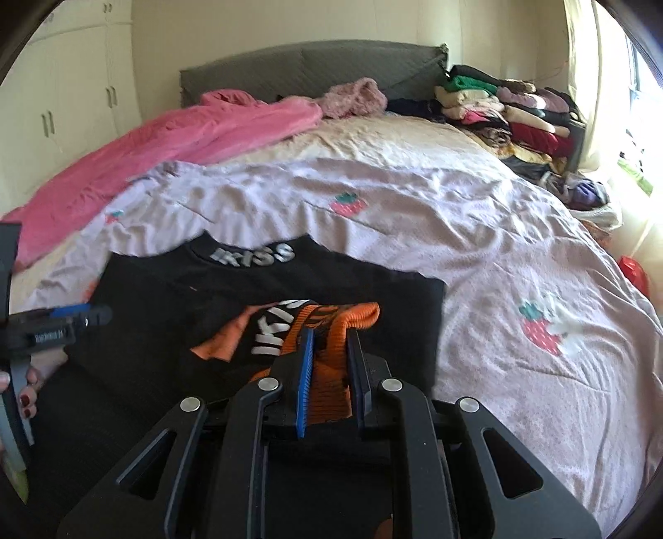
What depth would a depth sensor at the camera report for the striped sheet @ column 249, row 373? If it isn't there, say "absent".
absent
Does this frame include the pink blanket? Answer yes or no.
yes
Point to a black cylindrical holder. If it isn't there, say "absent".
absent
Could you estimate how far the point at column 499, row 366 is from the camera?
16.5 cm
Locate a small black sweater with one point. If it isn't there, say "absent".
column 207, row 299
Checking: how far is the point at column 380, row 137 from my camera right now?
82.8 cm
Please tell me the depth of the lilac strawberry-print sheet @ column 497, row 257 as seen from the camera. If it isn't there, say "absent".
25.5 cm
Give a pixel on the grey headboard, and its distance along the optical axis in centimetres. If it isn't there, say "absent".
column 311, row 66, 142.1 cm
